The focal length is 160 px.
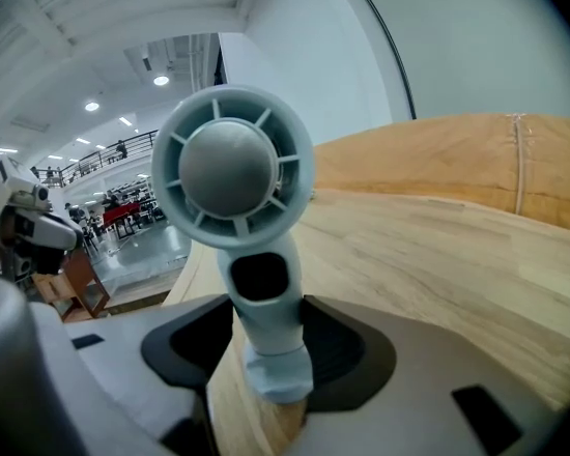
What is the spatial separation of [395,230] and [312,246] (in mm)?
176

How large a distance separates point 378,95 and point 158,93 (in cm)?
723.7

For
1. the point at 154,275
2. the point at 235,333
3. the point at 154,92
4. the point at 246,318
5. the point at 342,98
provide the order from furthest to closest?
the point at 154,92, the point at 154,275, the point at 342,98, the point at 235,333, the point at 246,318

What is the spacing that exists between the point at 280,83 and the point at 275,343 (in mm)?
1531

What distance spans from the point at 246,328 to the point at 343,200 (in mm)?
582

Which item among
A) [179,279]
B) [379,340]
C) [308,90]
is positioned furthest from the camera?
[308,90]

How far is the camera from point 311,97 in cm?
80.1

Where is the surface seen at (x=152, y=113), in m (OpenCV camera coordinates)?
(-4.775, -4.209, 3.731)

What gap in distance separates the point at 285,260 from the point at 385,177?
2.243 ft

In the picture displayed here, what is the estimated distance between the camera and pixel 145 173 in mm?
4314

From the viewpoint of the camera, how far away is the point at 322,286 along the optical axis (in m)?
0.193

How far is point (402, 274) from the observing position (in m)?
0.179

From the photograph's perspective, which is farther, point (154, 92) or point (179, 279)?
point (154, 92)

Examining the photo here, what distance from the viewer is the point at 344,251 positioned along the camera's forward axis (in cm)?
26.2

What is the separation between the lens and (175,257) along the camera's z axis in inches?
67.86

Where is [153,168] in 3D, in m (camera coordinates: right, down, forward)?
(-0.052, -0.023, 0.047)

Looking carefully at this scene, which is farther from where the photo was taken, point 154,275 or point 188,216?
point 154,275

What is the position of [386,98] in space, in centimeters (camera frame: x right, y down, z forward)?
(41.8, -50.7, 46.1)

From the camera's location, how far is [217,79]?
140.87 inches

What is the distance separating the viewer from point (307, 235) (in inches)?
13.67

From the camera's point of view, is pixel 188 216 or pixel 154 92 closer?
pixel 188 216

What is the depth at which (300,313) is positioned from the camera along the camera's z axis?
90 mm

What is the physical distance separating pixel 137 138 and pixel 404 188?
7.424 metres
